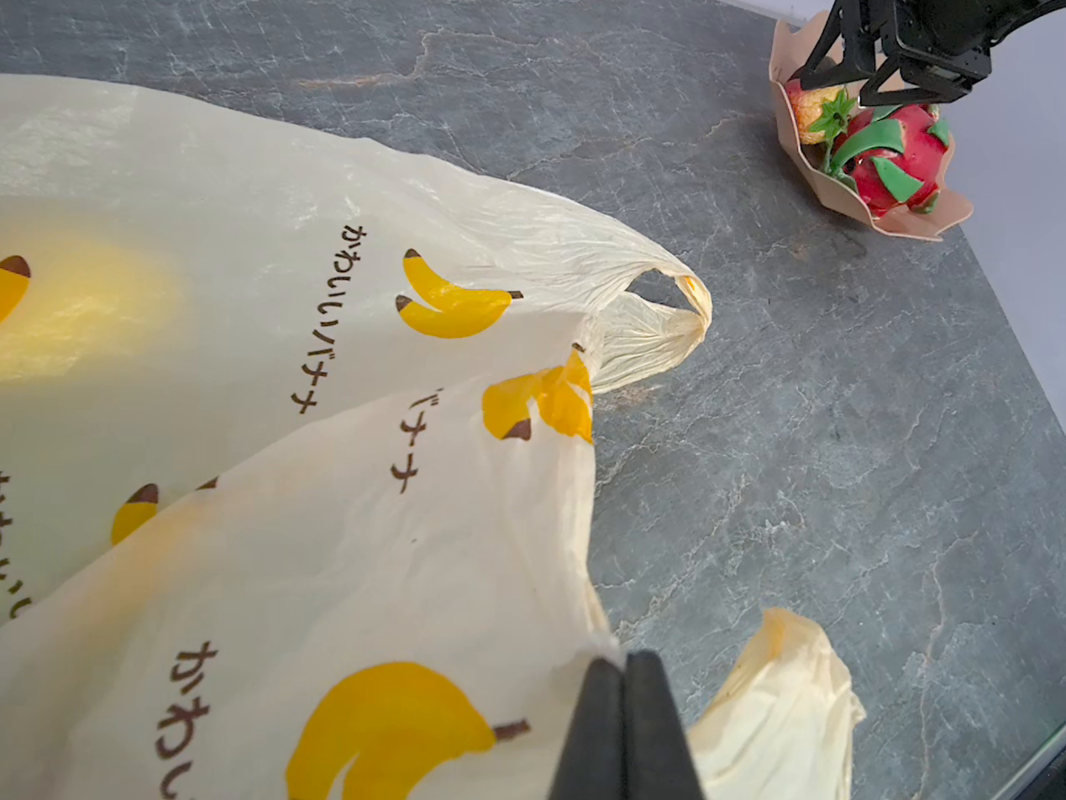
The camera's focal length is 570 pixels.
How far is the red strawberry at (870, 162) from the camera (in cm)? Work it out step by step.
Real span ≈ 10.1 cm
Opposite edges: (829, 166), (942, 157)
Apparent span = sqrt((942 - 829)^2 + (166 - 157)^2) = 113 px
Depth = focal length * real span / apparent span = 570 * 10.1 / 113 = 50.9 cm
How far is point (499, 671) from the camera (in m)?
0.097
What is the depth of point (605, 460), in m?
0.347
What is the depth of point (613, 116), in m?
0.472
